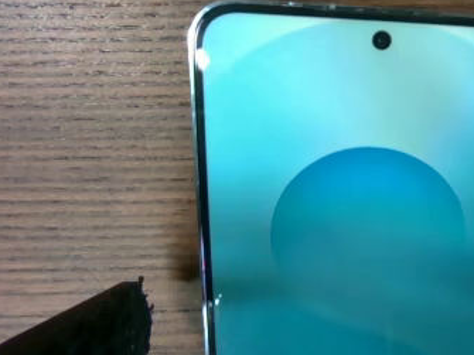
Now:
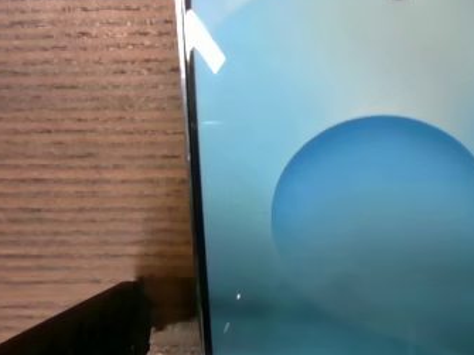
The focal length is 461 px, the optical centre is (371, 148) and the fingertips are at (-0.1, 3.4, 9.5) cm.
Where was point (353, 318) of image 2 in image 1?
[342, 319]
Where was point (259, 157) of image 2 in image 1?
[261, 181]
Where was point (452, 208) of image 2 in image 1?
[427, 226]
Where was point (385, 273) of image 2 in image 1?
[370, 281]
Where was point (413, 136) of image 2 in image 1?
[396, 164]
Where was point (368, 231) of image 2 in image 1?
[356, 245]
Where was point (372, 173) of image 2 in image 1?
[360, 196]
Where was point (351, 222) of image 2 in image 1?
[341, 237]
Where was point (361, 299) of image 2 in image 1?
[349, 303]
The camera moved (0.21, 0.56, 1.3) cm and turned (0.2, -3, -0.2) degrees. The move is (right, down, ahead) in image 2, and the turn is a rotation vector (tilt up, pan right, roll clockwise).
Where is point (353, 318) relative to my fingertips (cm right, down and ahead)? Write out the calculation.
Match in image 1: (342, 319)
Lens distortion: small, but the point shifts too little to triangulate reliably
Depth by eye ≈ 8.9 cm
Right of the camera = (x − centre x) × depth / focal length = (353 − 371) × 8.9 / 461 = -0.3 cm
Down from the camera = (y − centre y) × depth / focal length = (318 − 148) × 8.9 / 461 = 3.3 cm
Offset = (right, down, depth) − fingertips = (-0.3, 3.3, 8.9) − (-0.1, 3.4, 9.5) = (-0.2, -0.1, -0.6) cm
Between the fingers? yes
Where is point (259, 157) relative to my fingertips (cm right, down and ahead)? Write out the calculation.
Match in image 1: (261, 181)
Lens distortion: small
Without the rotation = (261, 181) rotated by (-0.2, 3, 0.2) degrees = (286, 182)
Disparity in x = 286 − 259 = 27 px
Pixels from centre = 286 − 371 = -85 px
Depth = (focal length × move right − pixels from centre × move ahead) / disparity = (461 × 0.21 − (-85) × 1.3) / 27 = (96.81 − (-110.5)) / 27 = 207.31 / 27 = 7.7 cm
Right of the camera = (x − centre x) × depth / focal length = (259 − 371) × 7.7 / 461 = -1.9 cm
Down from the camera = (y − centre y) × depth / focal length = (157 − 148) × 7.7 / 461 = 0.2 cm
Offset = (right, down, depth) − fingertips = (-1.9, 0.2, 7.7) − (-0.1, 3.4, 9.5) = (-1.8, -3.2, -1.8) cm
Between the fingers? no
